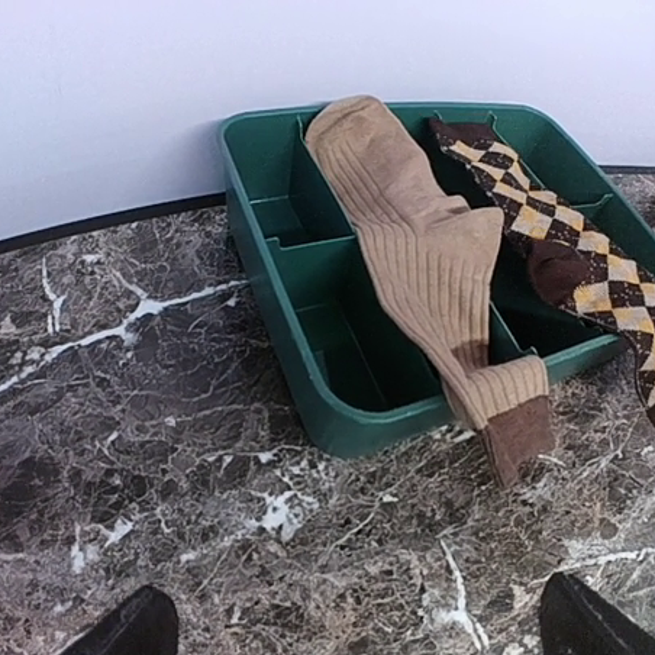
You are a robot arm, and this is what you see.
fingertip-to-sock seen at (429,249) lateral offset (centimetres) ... 4 right
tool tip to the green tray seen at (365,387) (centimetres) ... 22
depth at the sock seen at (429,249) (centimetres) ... 28
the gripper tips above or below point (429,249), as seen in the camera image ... below
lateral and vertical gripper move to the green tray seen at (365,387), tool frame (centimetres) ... 1 right / 6 down
